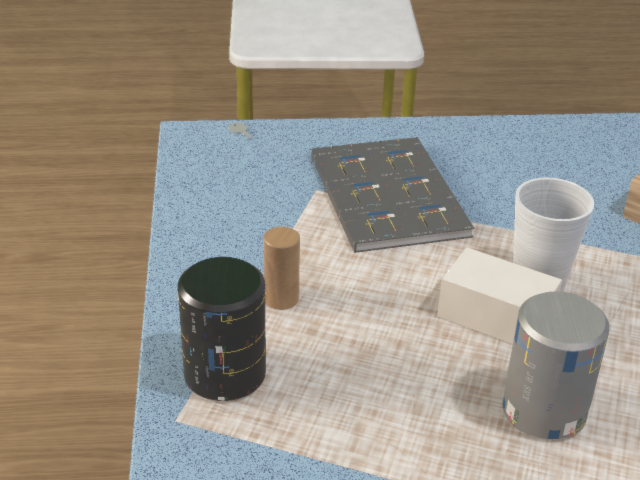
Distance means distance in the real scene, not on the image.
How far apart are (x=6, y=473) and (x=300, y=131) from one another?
1.010m

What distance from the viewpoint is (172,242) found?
1.106 meters

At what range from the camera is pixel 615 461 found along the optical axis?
2.864ft

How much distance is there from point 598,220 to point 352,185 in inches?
10.91

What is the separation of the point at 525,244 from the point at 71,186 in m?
1.899

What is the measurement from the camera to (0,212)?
8.524 feet

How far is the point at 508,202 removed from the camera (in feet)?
3.885

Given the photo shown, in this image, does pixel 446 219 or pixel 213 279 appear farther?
pixel 446 219

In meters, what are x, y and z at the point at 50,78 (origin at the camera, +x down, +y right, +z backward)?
(-0.493, -0.822, -3.176)

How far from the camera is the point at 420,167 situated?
3.987 feet

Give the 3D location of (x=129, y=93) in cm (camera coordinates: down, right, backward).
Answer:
(-43.8, -57.0, -311.2)

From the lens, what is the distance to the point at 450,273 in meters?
0.997

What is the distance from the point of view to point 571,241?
0.989 metres

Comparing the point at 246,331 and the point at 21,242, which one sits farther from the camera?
the point at 21,242

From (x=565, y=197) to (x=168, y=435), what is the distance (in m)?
0.450

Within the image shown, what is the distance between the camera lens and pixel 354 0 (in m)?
2.570

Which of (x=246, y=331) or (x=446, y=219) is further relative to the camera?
(x=446, y=219)

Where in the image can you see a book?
(390, 195)

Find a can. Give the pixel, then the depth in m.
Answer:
(554, 364), 0.836 m
